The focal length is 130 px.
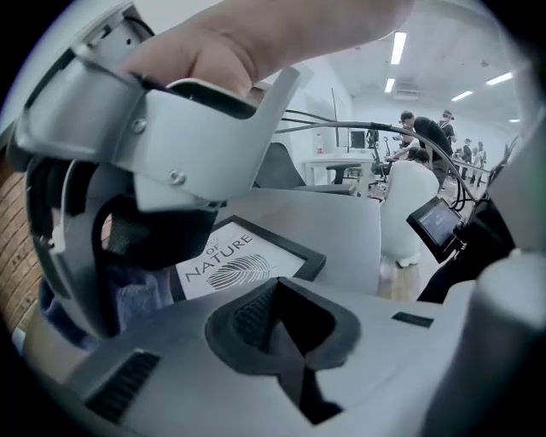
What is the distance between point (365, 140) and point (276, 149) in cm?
297.2

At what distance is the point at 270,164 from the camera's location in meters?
0.82

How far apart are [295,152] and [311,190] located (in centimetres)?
76.6

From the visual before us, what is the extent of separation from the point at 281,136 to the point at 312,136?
18.35 inches

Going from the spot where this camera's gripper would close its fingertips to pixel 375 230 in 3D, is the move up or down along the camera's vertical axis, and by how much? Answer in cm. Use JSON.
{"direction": "up", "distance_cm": 2.9}

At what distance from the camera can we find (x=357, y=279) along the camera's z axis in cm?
11.4

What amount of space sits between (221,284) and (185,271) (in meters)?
0.07

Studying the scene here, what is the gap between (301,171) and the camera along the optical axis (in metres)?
1.14

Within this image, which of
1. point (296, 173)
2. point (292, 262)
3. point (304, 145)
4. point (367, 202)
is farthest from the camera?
point (304, 145)

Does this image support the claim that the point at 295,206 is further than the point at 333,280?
Yes

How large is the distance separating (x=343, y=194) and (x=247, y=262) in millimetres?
331

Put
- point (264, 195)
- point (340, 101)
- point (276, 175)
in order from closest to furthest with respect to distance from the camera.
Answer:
point (264, 195) < point (276, 175) < point (340, 101)

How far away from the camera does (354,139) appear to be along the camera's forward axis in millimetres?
2590

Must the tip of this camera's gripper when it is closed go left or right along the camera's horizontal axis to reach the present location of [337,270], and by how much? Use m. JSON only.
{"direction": "right", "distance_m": 0.062}

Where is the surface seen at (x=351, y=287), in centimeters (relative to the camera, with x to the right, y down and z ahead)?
(7.6, 7.2, 10.8)

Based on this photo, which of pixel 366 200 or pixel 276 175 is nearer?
pixel 366 200

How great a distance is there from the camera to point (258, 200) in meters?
0.37

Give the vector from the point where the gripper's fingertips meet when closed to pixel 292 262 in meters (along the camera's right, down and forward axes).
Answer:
(0.013, 0.003, 0.037)

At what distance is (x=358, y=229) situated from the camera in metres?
0.18

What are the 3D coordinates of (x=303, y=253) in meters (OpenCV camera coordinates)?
(0.035, 0.048, 0.153)

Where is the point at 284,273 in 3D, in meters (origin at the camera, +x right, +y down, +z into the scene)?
(0.011, 0.064, 0.135)

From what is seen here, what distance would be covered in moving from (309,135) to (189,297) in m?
1.47

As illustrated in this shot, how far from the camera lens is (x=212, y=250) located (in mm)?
187

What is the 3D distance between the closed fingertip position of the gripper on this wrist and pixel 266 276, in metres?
0.03

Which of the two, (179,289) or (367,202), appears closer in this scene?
(179,289)

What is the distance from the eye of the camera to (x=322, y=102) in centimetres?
136.0

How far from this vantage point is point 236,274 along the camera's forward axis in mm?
142
